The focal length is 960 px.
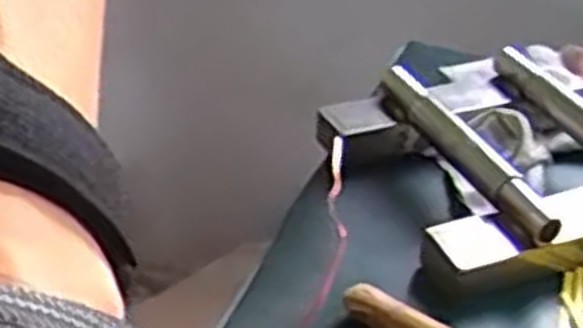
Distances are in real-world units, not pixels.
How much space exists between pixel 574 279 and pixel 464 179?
0.09 m

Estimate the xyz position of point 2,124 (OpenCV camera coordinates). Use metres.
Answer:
(-0.052, -0.007, 0.179)

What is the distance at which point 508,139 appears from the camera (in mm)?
629

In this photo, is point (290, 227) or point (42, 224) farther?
point (290, 227)

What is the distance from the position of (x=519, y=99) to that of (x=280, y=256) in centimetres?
19.9

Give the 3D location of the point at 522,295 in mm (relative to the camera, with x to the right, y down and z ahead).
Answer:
(129, 74, 530)

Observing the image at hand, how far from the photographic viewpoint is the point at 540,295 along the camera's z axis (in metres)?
0.53

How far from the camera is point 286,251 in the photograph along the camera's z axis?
61.4cm

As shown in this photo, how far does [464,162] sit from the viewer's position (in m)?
0.57

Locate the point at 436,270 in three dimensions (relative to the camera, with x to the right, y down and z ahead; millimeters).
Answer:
(80, 58, 523)

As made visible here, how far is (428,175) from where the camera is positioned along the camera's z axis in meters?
0.62

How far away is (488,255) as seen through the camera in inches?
21.31

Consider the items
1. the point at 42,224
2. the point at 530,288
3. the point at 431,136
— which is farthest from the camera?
the point at 431,136

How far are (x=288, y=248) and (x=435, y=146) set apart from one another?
4.45 inches

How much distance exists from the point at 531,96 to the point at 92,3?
1.541 ft

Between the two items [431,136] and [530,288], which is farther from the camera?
[431,136]

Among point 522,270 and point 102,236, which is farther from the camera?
point 522,270

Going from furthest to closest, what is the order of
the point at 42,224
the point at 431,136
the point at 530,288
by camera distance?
the point at 431,136 > the point at 530,288 > the point at 42,224

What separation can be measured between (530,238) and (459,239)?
0.04 metres

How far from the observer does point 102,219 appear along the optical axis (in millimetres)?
194

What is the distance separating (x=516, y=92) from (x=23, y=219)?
0.53 metres

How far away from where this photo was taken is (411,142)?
2.029ft

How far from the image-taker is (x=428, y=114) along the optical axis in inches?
23.53
